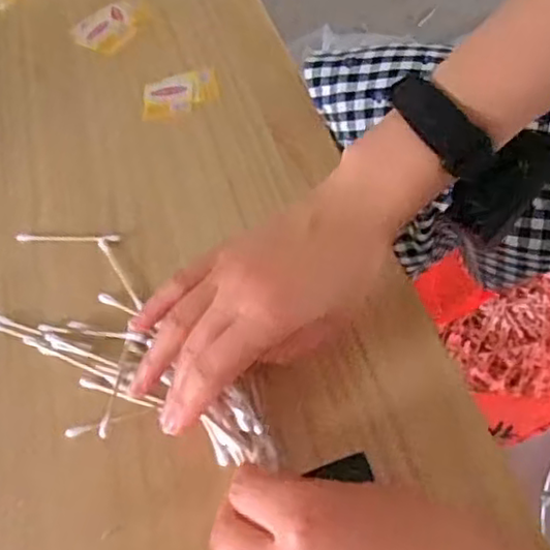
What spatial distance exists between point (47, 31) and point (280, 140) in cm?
27.6

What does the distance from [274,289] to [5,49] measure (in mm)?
437

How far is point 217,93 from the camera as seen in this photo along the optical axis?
547 millimetres

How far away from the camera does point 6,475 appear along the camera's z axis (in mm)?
399

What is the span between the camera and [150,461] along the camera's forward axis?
384 millimetres

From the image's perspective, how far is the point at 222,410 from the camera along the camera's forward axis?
0.381 m

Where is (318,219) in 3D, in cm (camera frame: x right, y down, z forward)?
(2.4, -2.9, 34.9)

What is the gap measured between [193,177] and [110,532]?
0.796 ft

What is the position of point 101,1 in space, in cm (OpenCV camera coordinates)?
(-16.1, -26.1, 65.2)

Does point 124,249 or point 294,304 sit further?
point 124,249

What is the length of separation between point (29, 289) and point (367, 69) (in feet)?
0.883

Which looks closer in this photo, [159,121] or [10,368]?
[10,368]

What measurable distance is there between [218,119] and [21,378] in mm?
235

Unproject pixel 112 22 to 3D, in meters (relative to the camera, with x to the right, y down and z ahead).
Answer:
(-0.146, -0.234, 0.630)

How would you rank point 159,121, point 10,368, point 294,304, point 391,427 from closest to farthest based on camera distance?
point 294,304
point 391,427
point 10,368
point 159,121

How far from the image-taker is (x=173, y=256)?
1.517 ft

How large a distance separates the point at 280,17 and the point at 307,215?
4.877ft

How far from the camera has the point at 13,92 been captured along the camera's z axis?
1.948 feet

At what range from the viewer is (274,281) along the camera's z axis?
0.342 metres

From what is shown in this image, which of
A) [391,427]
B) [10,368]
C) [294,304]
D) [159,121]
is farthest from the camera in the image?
[159,121]

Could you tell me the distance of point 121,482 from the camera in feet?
1.255

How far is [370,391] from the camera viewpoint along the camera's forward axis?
382 mm

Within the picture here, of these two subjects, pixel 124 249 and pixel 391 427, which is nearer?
pixel 391 427
